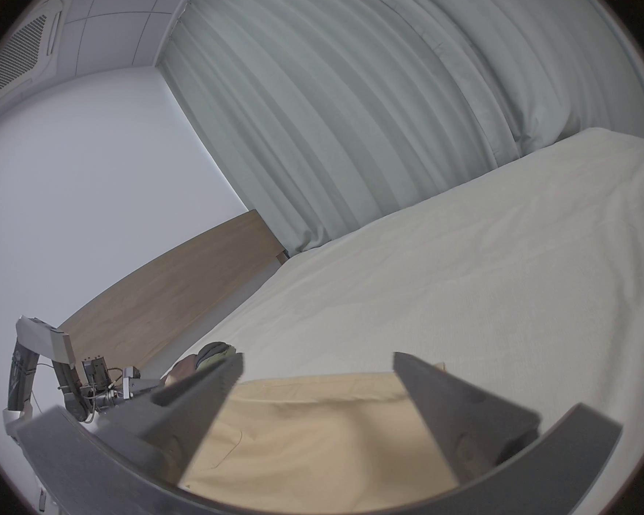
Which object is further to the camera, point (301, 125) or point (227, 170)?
point (227, 170)

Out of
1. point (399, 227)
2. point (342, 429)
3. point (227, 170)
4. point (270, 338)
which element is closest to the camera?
point (342, 429)

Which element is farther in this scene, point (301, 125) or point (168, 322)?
point (301, 125)

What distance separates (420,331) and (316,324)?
0.233 meters

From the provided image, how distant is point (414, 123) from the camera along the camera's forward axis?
0.689 meters

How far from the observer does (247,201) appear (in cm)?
132.7

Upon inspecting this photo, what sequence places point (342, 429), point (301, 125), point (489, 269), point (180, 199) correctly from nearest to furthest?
point (342, 429)
point (489, 269)
point (301, 125)
point (180, 199)

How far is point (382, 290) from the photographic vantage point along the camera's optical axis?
0.380 metres

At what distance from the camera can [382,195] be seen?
0.945 meters

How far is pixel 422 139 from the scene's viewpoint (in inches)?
28.04

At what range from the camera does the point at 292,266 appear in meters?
1.118

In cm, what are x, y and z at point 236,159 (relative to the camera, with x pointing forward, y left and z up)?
(117.6, 59.5, 68.7)

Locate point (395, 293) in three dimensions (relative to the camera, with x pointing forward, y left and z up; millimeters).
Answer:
(346, -139, -68)

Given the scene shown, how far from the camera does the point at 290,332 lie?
0.436m

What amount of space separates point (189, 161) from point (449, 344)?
5.537ft

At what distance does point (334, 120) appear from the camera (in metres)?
0.837

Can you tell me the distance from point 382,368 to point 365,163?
0.931 metres

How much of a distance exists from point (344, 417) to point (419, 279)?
26.7cm

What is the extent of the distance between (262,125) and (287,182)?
1.298ft

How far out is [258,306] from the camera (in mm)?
776

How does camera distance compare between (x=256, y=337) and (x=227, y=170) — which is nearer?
(x=256, y=337)

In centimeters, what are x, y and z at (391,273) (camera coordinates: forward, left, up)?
(42.0, -15.8, -3.7)

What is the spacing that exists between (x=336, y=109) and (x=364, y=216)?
58.4 cm
